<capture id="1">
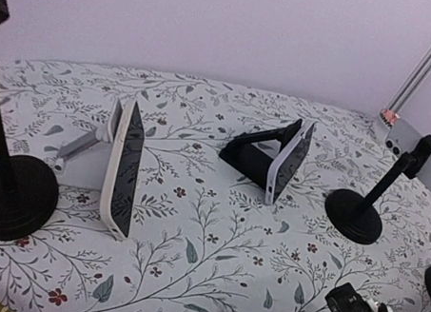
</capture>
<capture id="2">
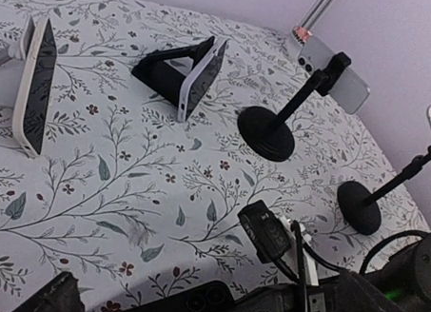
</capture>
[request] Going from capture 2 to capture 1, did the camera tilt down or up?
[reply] Up.
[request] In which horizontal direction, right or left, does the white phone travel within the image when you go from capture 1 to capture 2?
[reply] Left.
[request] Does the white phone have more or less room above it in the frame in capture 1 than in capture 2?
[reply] More.
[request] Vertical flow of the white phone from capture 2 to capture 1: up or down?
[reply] Down.
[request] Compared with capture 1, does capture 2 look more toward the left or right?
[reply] Right.
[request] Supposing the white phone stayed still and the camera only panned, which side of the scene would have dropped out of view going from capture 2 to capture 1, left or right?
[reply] Right.
